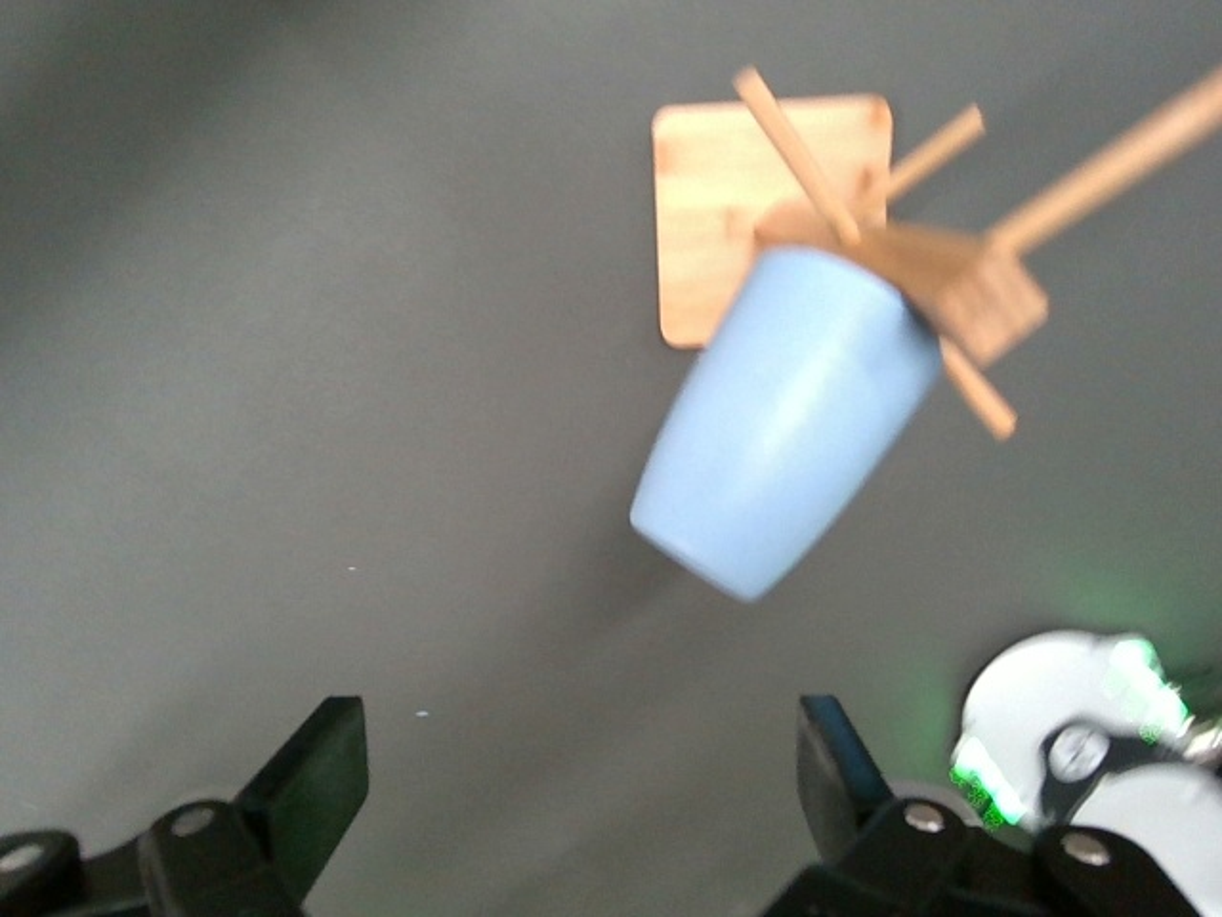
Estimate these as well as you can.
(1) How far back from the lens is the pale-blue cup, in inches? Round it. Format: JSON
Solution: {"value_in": 9}
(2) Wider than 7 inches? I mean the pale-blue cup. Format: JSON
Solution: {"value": false}
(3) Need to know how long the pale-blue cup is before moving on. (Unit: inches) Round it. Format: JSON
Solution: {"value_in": 4}
